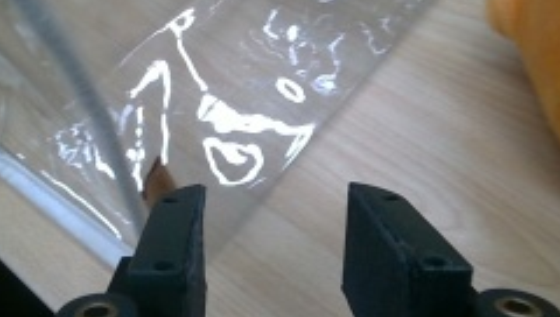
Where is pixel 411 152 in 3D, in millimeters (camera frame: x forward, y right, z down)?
(209, 52, -2)

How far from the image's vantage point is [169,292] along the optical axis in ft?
0.229

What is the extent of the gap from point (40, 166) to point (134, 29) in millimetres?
86

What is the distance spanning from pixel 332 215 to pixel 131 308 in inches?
5.37

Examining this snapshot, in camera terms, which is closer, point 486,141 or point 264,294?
point 264,294

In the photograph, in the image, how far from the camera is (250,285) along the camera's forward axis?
18.4cm

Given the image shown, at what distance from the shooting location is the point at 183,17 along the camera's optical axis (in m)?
0.258

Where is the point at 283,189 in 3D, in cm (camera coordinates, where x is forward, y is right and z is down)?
(20.4, 0.1, 1.3)

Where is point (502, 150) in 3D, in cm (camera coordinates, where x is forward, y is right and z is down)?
(20.8, 8.7, -0.3)

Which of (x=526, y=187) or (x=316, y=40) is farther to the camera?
(x=316, y=40)

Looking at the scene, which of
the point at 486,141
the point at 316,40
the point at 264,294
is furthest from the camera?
the point at 316,40

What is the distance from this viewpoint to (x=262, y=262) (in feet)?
0.618

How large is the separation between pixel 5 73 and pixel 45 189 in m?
0.078

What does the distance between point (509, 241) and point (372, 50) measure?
102mm

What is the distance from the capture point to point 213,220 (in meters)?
0.199

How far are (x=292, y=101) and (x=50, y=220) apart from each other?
115 millimetres

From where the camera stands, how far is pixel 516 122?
0.214 meters

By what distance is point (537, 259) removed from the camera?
184mm

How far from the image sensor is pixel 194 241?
0.082 metres

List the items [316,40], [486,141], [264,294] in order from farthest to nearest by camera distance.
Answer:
[316,40], [486,141], [264,294]

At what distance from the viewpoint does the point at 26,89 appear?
24.0 centimetres

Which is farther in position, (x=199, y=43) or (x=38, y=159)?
(x=199, y=43)

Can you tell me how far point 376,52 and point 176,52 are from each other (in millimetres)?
94
